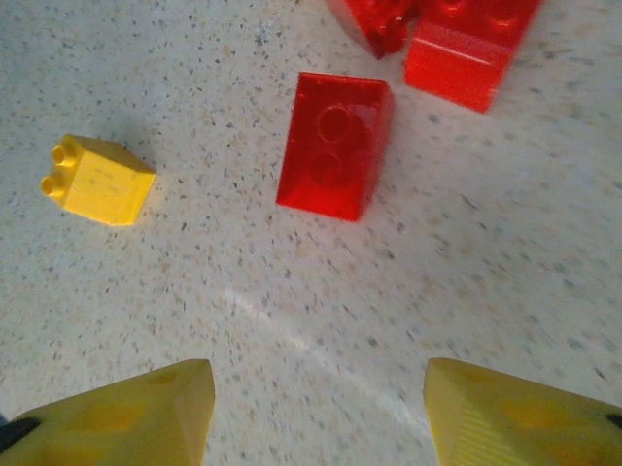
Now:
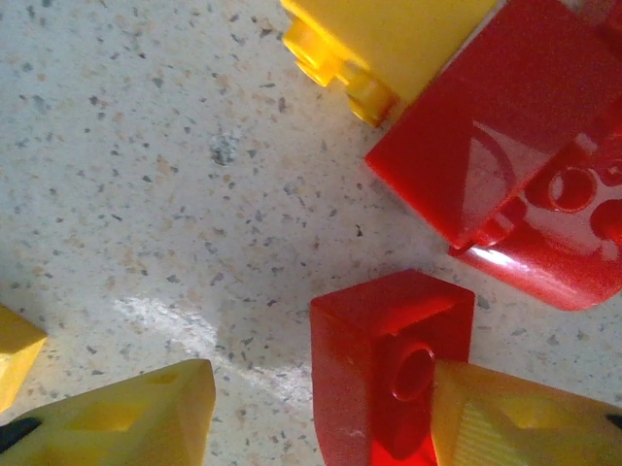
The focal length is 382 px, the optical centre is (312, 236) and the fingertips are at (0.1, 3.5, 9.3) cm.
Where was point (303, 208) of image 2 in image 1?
[310, 66]
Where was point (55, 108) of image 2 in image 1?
[169, 25]
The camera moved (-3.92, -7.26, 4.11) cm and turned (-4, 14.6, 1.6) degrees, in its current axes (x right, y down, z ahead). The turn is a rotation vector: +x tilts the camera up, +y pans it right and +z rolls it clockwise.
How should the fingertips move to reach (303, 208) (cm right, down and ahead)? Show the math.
Same point in image 1: (310, 66)
Lens distortion: small
With the camera's turn undone = (310, 66) rotated by (4, -14.6, -1.6) degrees = (203, 27)
Disparity in y = 27 - 208 = -181 px
Pixels from centre = 27 - 236 = -209 px
Depth = (focal length × move down - pixels from centre × move ahead) / disparity = (382 × (-7.26) - (-209) × 4.11) / (-181) = (-2773.32 - (-858.99)) / (-181) = -1914.33 / (-181) = 10.6 cm
Right of the camera = (x - centre x) × depth / focal length = (303 - 312) × 10.6 / 382 = -0.2 cm
Down from the camera = (y - centre y) × depth / focal length = (208 - 236) × 10.6 / 382 = -0.8 cm
From the fingertips = (right, down, depth) - fingertips = (-0.2, -0.8, 10.6) - (0.1, 3.5, 9.3) = (-0.3, -4.3, 1.3) cm
Between the fingers? no
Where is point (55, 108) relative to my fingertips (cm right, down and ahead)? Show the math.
Same point in image 1: (169, 25)
Lens distortion: small
With the camera's turn undone = (169, 25) rotated by (4, -14.6, -1.6) degrees = (25, -41)
Disparity in y = -41 - 108 = -149 px
Pixels from centre = -41 - 236 = -277 px
Depth = (focal length × move down - pixels from centre × move ahead) / disparity = (382 × (-7.26) - (-277) × 4.11) / (-149) = (-2773.32 - (-1138.47)) / (-149) = -1634.85 / (-149) = 11.0 cm
Right of the camera = (x - centre x) × depth / focal length = (55 - 312) × 11.0 / 382 = -7.4 cm
Down from the camera = (y - centre y) × depth / focal length = (108 - 236) × 11.0 / 382 = -3.7 cm
From the fingertips = (right, down, depth) - fingertips = (-7.4, -3.7, 11.0) - (0.1, 3.5, 9.3) = (-7.5, -7.2, 1.7) cm
Between the fingers? no
